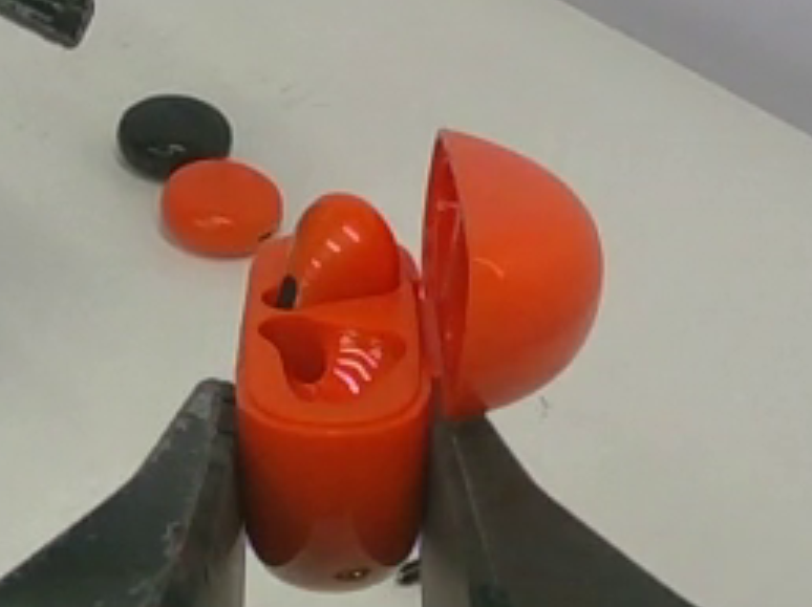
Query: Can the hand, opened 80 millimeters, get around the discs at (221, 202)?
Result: Yep.
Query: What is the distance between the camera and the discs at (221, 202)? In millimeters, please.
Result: 484 millimeters.
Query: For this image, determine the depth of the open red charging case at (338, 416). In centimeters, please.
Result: 11.8 centimeters.
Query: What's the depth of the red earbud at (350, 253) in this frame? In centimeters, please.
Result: 13.8 centimeters.
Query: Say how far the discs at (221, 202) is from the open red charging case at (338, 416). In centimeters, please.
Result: 37.2 centimeters.
